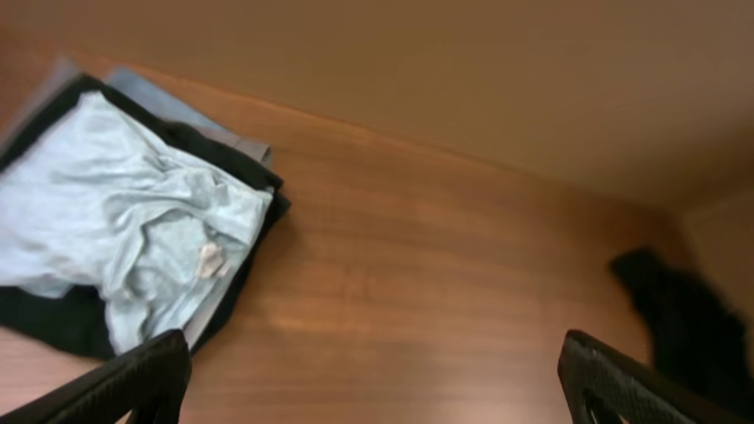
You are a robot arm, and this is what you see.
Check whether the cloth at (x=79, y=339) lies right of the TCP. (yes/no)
no
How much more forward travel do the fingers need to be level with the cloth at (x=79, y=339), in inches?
7.3 inches
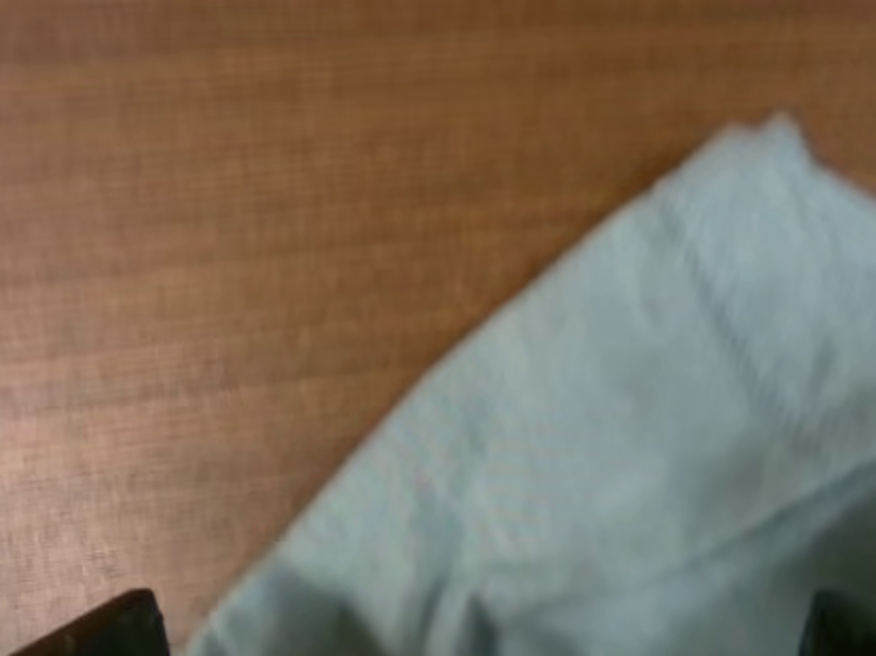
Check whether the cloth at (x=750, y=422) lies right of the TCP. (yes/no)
yes
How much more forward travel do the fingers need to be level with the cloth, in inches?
2.0 inches
